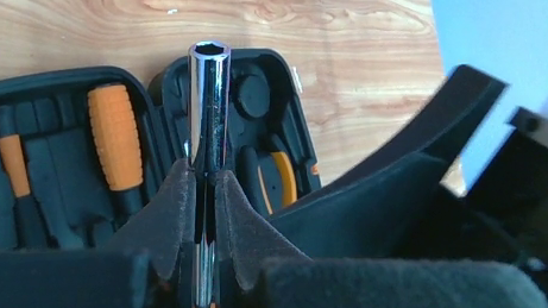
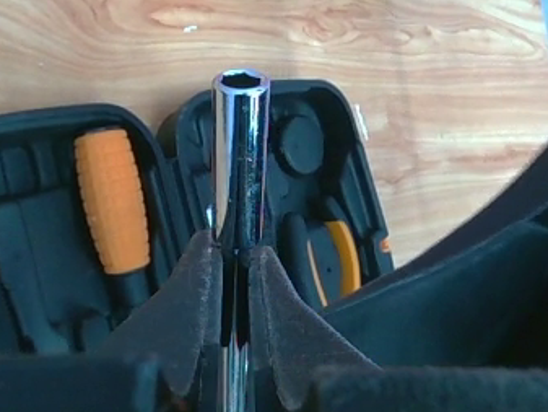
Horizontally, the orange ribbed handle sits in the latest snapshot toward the left.
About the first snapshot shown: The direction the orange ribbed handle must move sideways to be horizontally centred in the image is right.
